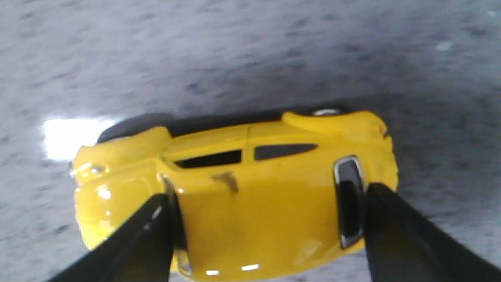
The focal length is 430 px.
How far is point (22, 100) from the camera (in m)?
0.14
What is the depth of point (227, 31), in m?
0.14
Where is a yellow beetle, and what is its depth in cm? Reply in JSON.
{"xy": [270, 191], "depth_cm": 11.0}
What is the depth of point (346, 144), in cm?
11.8
